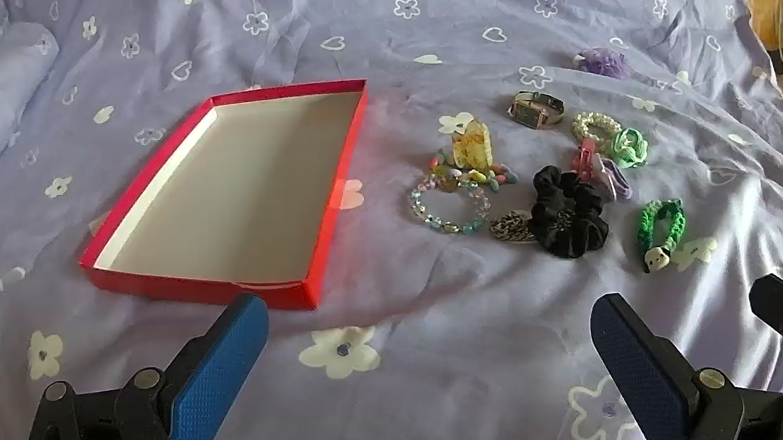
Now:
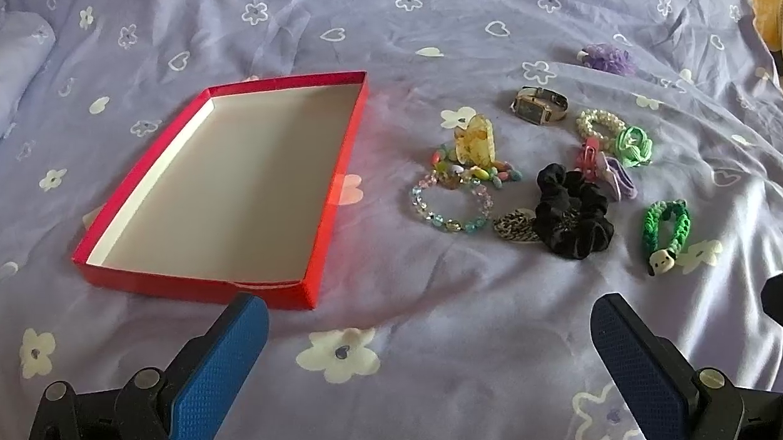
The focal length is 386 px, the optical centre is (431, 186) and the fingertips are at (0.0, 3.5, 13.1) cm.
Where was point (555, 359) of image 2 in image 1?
[549, 354]
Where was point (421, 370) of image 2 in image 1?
[417, 367]
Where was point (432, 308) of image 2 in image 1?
[429, 306]
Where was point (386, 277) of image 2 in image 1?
[385, 277]
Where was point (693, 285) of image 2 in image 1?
[688, 282]
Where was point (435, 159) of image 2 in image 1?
[433, 163]
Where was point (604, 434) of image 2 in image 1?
[599, 427]
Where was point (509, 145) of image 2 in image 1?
[505, 148]
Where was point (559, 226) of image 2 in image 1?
[554, 226]
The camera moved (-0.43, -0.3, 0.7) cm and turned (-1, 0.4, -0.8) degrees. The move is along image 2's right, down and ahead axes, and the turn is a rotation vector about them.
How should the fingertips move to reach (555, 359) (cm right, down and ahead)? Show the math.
Same point in image 1: (549, 354)
Lens distortion: too large to triangulate
Estimated depth ~ 17.6 cm
Right of the camera ~ 6.3 cm
Down from the camera ~ 8.8 cm
Offset = (right, down, depth) - fingertips = (6.3, 8.8, 17.6) - (0.0, 3.5, 13.1) = (6.3, 5.3, 4.5) cm
If I closed now, would that point be between the fingertips? no
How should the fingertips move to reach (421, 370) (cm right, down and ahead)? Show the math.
Same point in image 1: (417, 367)
Lens distortion: too large to triangulate
Estimated depth ~ 17.5 cm
Right of the camera ~ -0.5 cm
Down from the camera ~ 9.1 cm
Offset = (right, down, depth) - fingertips = (-0.5, 9.1, 17.5) - (0.0, 3.5, 13.1) = (-0.5, 5.6, 4.4) cm
If I closed now, would that point be between the fingertips? no
